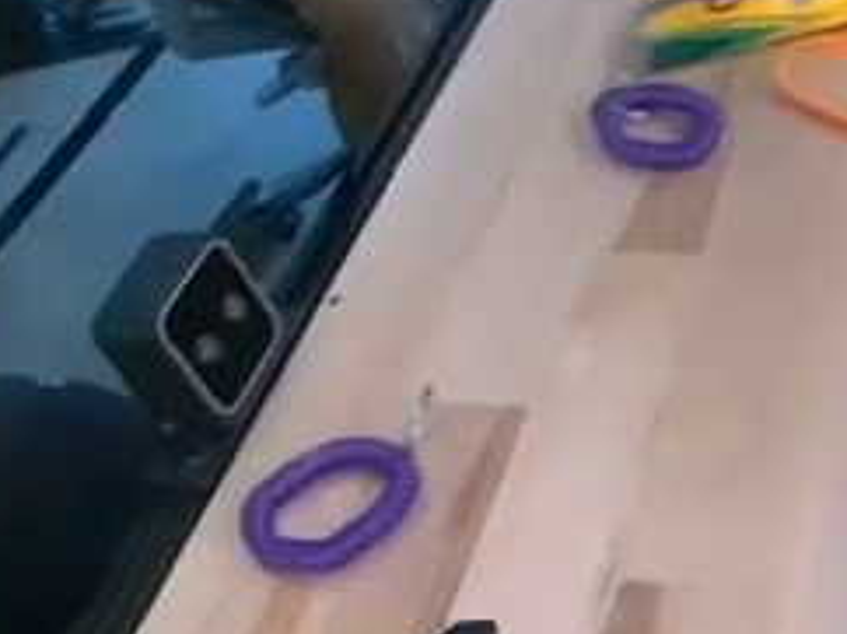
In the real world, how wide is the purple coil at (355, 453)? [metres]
0.054 m

